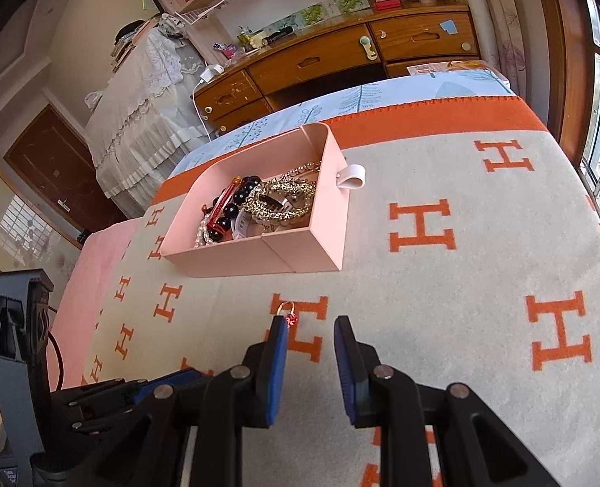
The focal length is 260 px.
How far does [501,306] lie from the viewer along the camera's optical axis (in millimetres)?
108

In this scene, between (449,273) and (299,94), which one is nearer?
(449,273)

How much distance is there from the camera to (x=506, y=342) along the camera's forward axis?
0.316 feet

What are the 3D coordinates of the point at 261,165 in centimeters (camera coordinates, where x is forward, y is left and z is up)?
(27.4, 4.4, 8.8)

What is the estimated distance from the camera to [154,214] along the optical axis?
0.44 meters

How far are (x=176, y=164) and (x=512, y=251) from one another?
4.998 ft

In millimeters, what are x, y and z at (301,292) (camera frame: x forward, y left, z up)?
(182, -1, -35)

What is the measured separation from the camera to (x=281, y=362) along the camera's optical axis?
9.0 centimetres

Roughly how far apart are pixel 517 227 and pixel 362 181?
0.12 metres

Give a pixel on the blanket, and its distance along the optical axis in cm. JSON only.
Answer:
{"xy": [455, 303], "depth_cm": 12.5}

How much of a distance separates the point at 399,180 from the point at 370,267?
0.276 ft

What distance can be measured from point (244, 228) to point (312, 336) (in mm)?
131

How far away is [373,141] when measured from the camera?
0.24m

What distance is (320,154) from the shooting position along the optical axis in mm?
249

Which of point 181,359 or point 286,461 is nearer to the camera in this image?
point 286,461

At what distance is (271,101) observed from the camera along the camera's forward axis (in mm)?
960

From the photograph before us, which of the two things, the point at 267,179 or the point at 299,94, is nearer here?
the point at 267,179

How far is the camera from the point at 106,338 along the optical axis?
30.0cm
